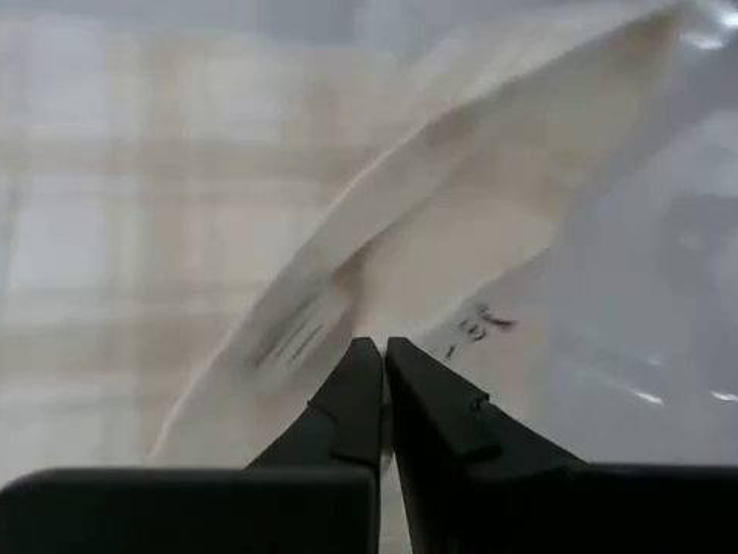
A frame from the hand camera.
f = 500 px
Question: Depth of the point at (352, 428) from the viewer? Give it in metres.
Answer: 0.066m

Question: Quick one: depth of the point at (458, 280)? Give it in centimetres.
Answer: 23.0cm

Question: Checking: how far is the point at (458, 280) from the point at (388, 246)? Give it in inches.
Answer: 1.4in

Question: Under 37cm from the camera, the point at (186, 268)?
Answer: yep

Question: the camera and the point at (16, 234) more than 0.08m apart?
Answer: yep

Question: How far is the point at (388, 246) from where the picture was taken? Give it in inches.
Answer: 8.9in

